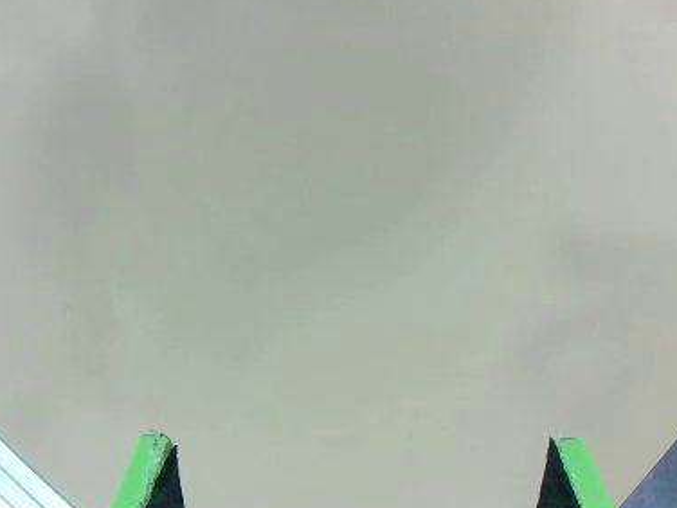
> What's the distance from my viewpoint to the surface at column 65, row 417? Answer in millimeters. Leave out the unit.
448
> Say the depth of the surface at column 38, row 391. Answer in millimeters. Leave out the unit.
450
> The surface at column 17, row 58 is how far from the camera? Answer in millimeters. Leave out the unit.
448
